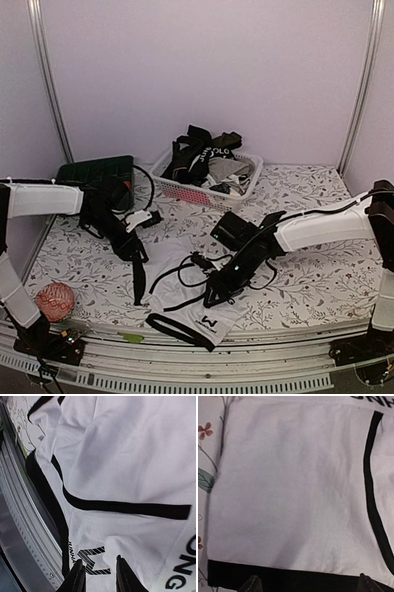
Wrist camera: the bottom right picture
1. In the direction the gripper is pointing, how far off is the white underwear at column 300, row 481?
6.8 centimetres.
